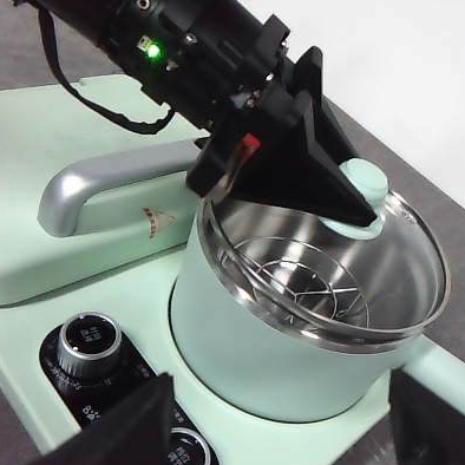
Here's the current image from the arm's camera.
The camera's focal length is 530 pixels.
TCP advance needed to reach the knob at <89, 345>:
15.2 centimetres
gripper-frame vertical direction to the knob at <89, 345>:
down
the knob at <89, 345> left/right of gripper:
left
